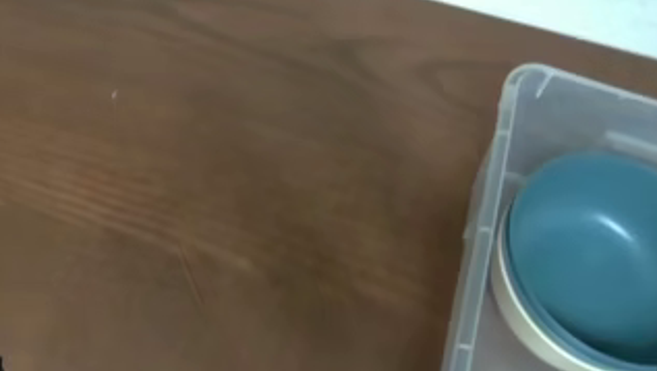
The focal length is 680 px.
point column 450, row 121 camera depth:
0.650 metres
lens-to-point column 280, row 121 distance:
0.623 metres
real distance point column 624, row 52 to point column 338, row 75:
0.317 metres
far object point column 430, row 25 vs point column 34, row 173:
Point column 430, row 25
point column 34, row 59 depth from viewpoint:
0.617 metres
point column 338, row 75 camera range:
0.657 metres
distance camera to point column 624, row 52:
0.722 metres
